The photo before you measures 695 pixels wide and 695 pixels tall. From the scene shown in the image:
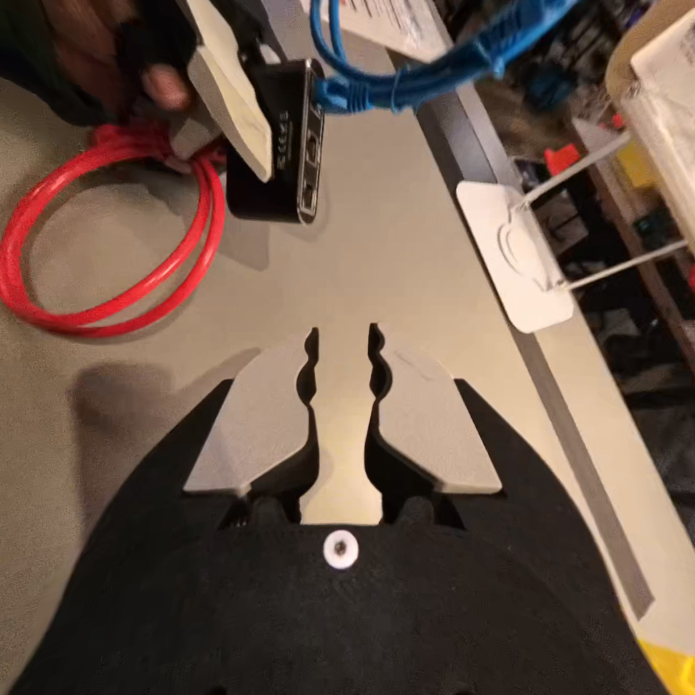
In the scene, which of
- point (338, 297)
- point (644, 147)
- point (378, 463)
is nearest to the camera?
point (378, 463)

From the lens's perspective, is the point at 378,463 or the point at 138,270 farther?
the point at 138,270

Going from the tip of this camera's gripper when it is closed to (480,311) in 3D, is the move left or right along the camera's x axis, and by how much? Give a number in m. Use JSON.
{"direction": "right", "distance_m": 0.165}

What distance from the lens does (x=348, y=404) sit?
9.72 inches

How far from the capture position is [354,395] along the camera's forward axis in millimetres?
252

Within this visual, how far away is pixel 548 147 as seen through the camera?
9.610 ft

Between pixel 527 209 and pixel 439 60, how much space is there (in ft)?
1.43

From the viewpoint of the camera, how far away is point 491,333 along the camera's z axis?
13.91 inches

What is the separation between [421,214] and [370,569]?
0.38 m

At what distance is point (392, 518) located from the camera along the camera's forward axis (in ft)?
0.76

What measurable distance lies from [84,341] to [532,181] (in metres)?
2.15

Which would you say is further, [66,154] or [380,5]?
[380,5]

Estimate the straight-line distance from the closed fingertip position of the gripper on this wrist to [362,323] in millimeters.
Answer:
134

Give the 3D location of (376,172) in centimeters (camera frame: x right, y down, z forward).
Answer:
(3.5, -20.8, 34.6)

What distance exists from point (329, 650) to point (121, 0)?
10.16 inches

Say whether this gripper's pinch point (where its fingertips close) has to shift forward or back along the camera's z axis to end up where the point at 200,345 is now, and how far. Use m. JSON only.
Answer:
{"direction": "forward", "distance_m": 0.066}

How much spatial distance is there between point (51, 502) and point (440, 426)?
208 millimetres

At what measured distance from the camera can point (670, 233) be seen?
3.733 feet

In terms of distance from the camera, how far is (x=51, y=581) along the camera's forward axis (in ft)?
0.48

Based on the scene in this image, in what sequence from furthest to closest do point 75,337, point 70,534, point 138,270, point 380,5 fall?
point 380,5
point 138,270
point 75,337
point 70,534

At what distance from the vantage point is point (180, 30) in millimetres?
131

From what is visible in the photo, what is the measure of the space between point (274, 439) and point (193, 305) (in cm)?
17.9

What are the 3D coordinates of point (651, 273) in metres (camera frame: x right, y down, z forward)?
(1.189, -0.288, 1.139)

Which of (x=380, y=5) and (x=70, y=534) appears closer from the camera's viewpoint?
(x=70, y=534)

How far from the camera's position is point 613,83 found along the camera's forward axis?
340mm

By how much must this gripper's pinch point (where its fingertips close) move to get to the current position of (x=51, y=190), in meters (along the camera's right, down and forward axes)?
(-0.186, -0.091, 0.040)

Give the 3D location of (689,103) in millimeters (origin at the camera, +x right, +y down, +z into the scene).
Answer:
(350, -250, 299)
